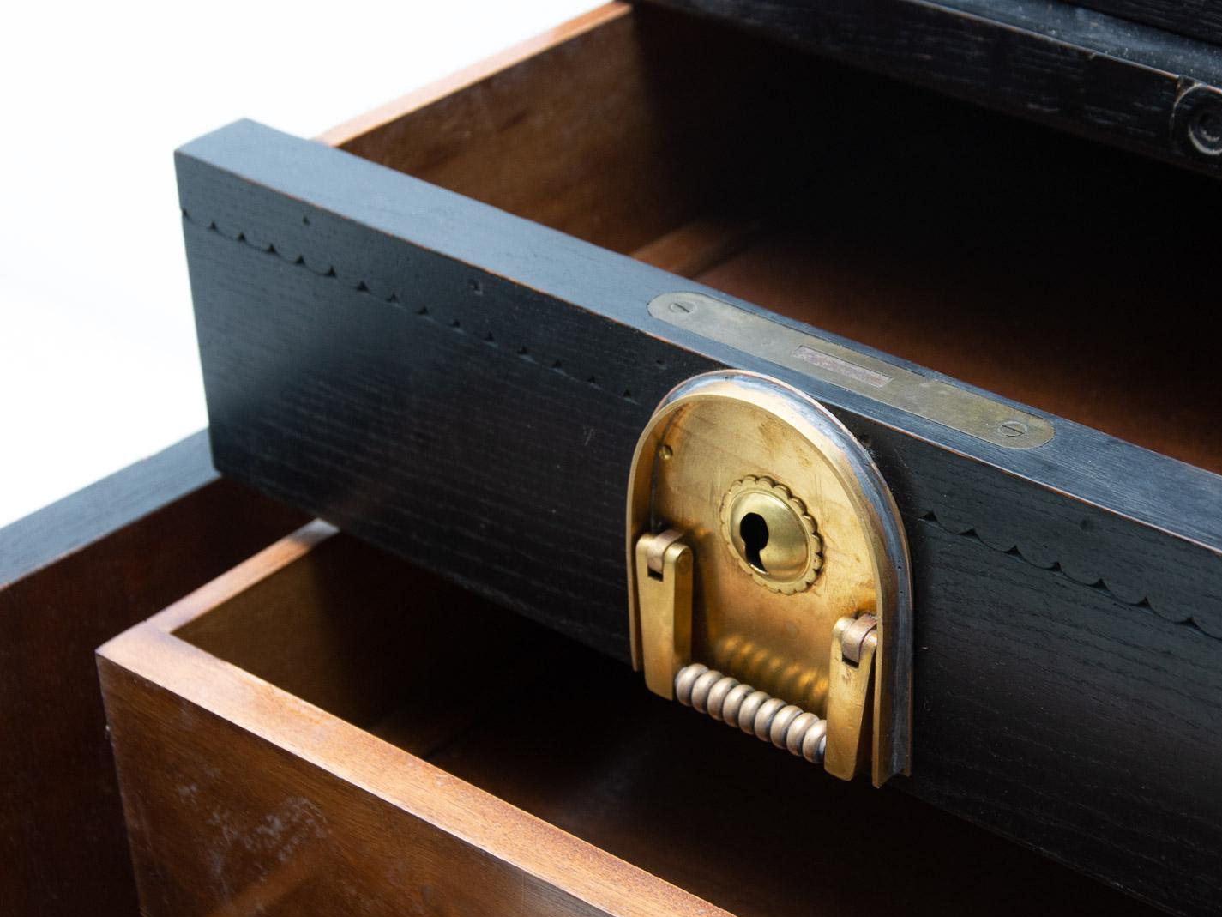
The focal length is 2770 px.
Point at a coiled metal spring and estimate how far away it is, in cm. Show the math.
Pixel: (754, 712)
Opposite edges: (677, 675), (825, 745)
Span in pixels = √((825 - 677)² + (745 - 675)²) = 164 px
Physical span ≈ 3.7 cm
Distance from the camera = focal length · physical span / span in pixels = 2770 · 3.7 / 164 = 62.5 cm
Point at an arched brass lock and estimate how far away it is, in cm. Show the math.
Pixel: (772, 573)
Opposite edges: (692, 378), (874, 783)
Span in pixels = √((874 - 692)² + (783 - 378)²) = 444 px
Physical span ≈ 9.9 cm
Distance from the camera = focal length · physical span / span in pixels = 2770 · 9.9 / 444 = 61.8 cm
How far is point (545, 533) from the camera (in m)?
0.667
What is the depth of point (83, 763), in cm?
76.5
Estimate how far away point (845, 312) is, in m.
0.809
